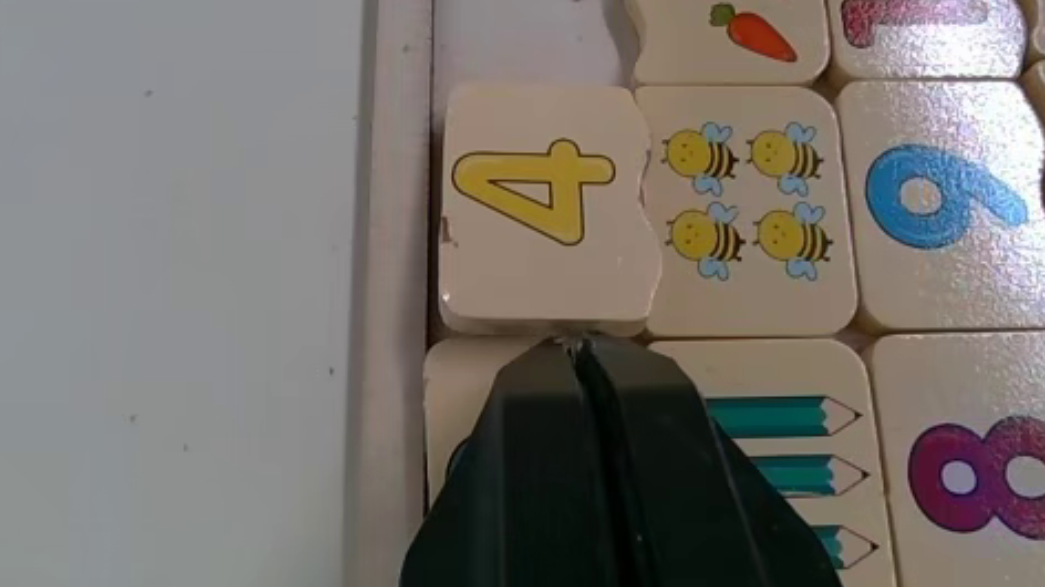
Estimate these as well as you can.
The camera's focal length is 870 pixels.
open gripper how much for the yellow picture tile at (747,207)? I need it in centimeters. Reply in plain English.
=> The width across the yellow picture tile at (747,207) works out to 2.7 cm.
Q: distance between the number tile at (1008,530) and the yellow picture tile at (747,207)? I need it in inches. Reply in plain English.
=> The actual distance between the number tile at (1008,530) and the yellow picture tile at (747,207) is close to 2.0 in.
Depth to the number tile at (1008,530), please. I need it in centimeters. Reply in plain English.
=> Relative to the camera, the number tile at (1008,530) sits at a depth of 10.2 cm.
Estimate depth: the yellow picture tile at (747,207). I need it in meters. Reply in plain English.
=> In camera coordinates, the yellow picture tile at (747,207) has a depth of 0.116 m.
